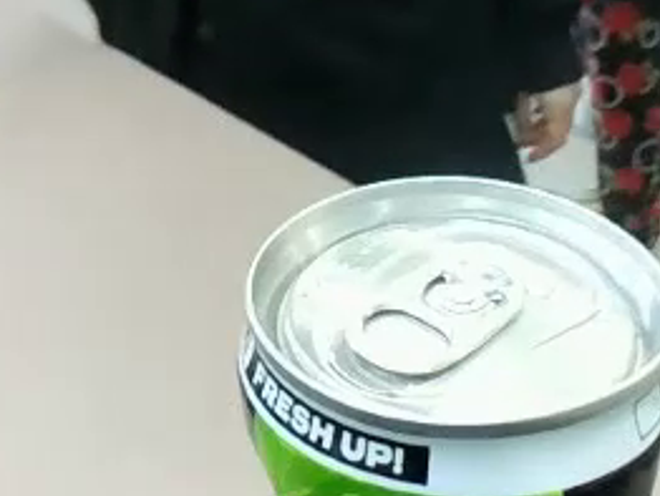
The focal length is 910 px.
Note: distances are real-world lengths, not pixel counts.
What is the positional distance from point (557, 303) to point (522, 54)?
637 mm

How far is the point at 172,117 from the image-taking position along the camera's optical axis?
22.43 inches

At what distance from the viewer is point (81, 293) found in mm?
455

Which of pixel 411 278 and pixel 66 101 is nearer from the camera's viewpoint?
pixel 411 278

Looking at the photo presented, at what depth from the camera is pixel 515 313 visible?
0.110m

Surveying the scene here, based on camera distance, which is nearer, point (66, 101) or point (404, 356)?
point (404, 356)

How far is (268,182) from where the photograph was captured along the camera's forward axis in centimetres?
49.3

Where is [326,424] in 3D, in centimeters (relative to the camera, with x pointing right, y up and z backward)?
(-0.1, -2.0, -10.3)

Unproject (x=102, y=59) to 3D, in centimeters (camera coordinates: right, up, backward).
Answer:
(-17.0, 14.1, -65.7)

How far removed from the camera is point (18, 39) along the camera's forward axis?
726 millimetres

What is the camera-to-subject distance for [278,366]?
0.347 ft

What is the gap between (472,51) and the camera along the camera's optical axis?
0.693m

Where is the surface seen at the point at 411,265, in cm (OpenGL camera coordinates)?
(1.1, -0.2, -11.8)

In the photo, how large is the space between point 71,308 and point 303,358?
36.4cm

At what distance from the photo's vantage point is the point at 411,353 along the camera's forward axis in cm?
10.5

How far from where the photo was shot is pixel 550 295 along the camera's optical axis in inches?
4.41

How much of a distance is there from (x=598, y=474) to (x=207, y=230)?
0.387m

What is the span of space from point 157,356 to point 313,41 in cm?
34.0

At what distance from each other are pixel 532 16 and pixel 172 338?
0.423 m

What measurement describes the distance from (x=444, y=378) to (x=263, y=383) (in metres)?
0.022
